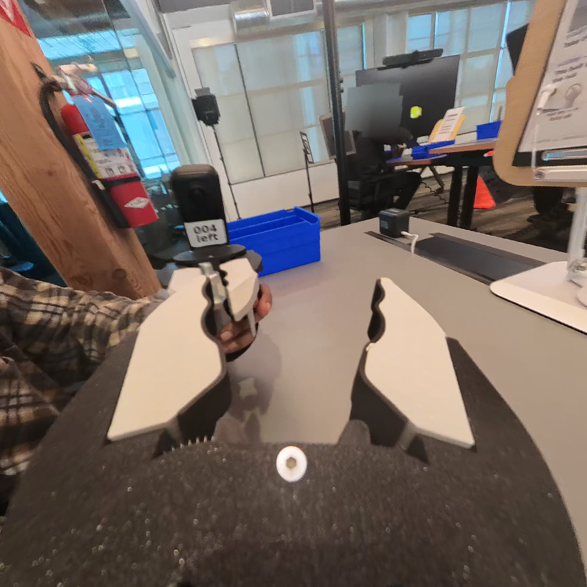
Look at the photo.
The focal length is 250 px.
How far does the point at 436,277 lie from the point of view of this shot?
0.432 meters
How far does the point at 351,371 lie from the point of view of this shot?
0.286 meters
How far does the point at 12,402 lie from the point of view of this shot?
0.280 meters
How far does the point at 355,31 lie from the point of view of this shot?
4.267 meters
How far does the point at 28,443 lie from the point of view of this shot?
0.278 meters
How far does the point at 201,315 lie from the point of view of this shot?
0.094 meters
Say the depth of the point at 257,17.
3.409 meters
